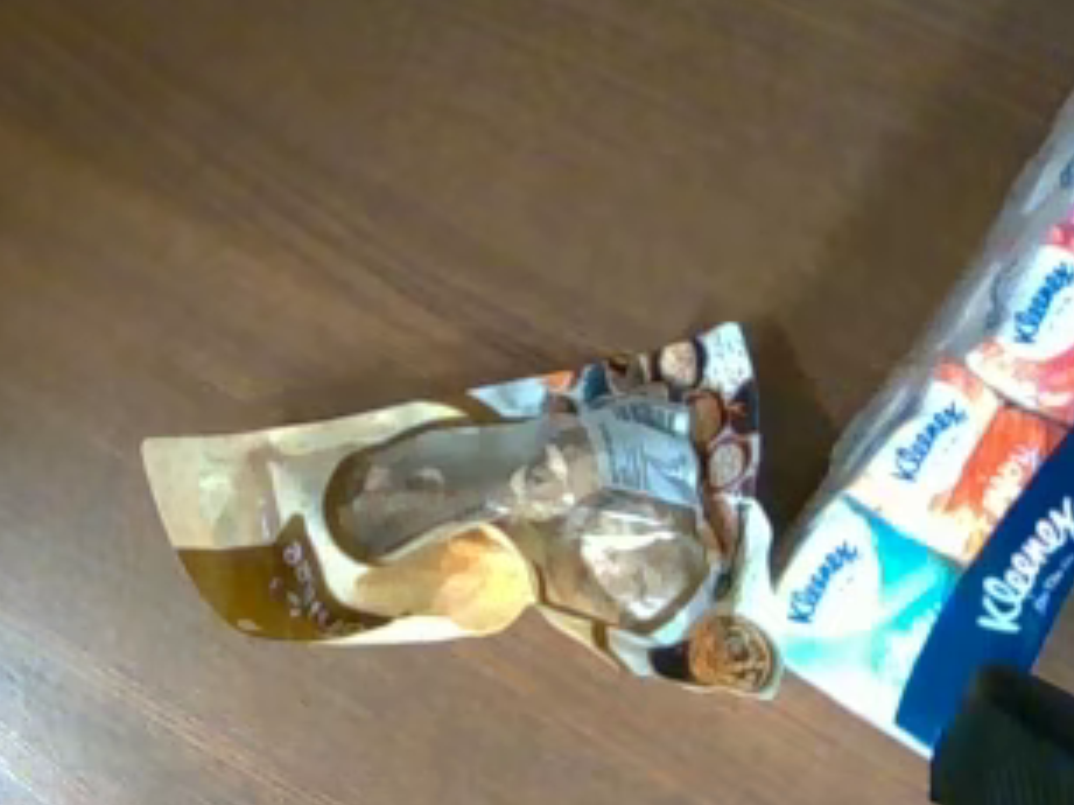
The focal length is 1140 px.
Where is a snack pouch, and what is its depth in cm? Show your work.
Location: (404, 523)
Opposite edges: (217, 615), (756, 507)
Size in pixels = √((756 - 217)² + (615 - 507)²) = 550 px
Real size ≈ 18.0 cm
Depth = focal length × real size / size in pixels = 1140 × 18.0 / 550 = 37.3 cm
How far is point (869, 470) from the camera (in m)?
0.350
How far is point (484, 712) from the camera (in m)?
0.410
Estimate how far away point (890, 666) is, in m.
0.338
